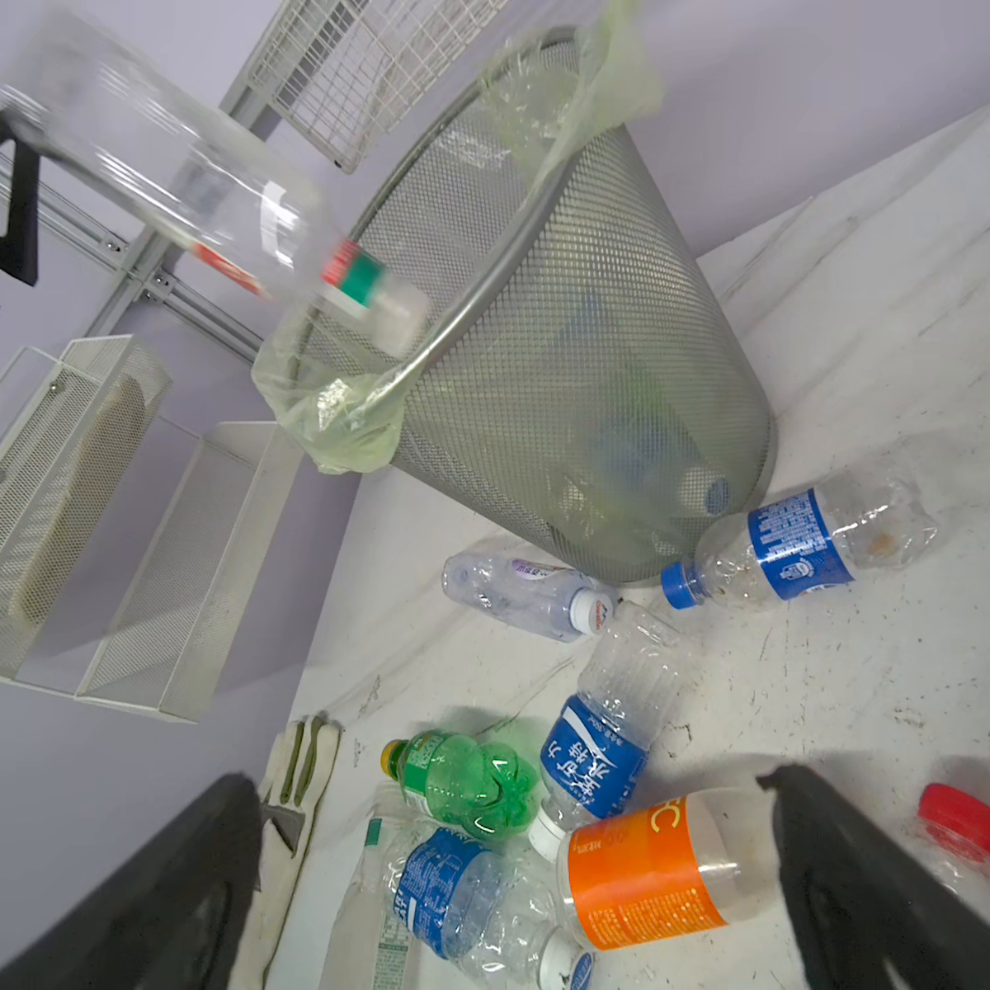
As a shutter curtain closes across the frame starting from the right, which is hidden last, the orange-label bottle at (641, 898) or the green bottle at (464, 781)?
The green bottle.
From the camera's spot, on which side of the orange-label bottle at (641, 898) should I tell someone to look for the green bottle at (464, 781), right or left?
Left.
